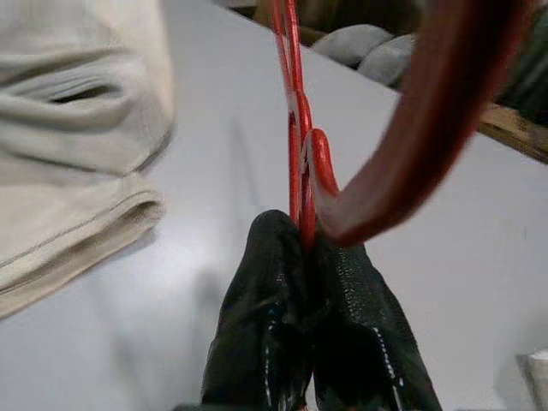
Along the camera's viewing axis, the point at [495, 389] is 22 centimetres out.
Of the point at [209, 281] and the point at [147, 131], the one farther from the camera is the point at [147, 131].
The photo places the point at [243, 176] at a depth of 30 centimetres.
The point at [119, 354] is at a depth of 18 centimetres.
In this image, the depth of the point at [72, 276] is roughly 20 centimetres.
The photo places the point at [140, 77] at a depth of 28 centimetres.
